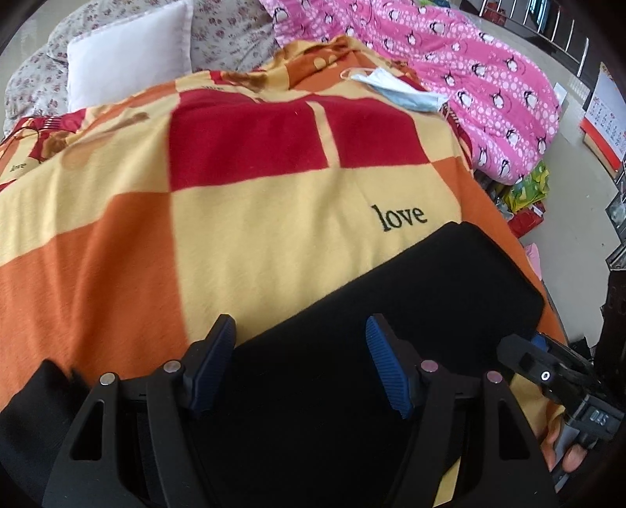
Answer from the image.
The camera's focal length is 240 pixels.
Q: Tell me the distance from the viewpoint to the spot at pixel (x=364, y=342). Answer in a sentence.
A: Along the camera's viewing axis, the spot at pixel (x=364, y=342) is 4.8in out.
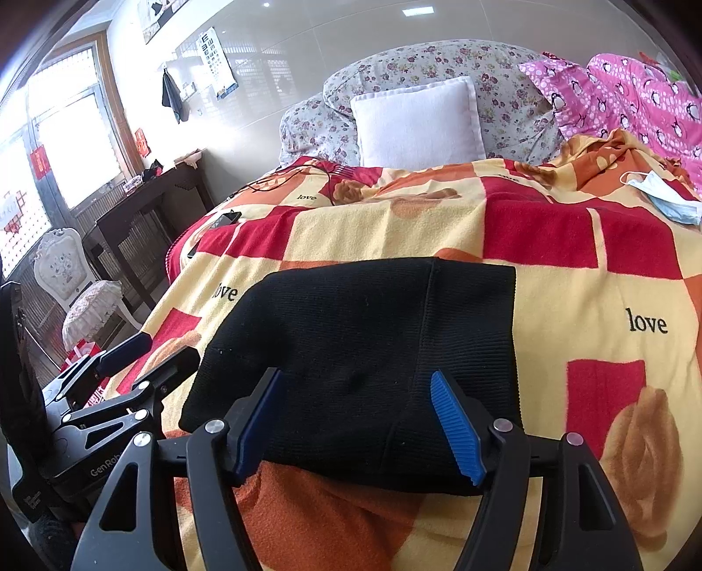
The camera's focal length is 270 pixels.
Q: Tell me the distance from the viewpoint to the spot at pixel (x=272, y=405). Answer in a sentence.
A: Along the camera's viewing axis, the spot at pixel (x=272, y=405) is 3.8in out.
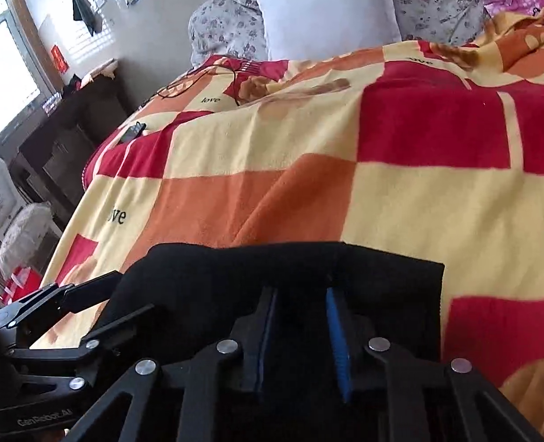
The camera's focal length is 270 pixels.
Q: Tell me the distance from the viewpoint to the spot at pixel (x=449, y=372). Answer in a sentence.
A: Along the camera's viewing axis, the spot at pixel (x=449, y=372) is 2.3in out.
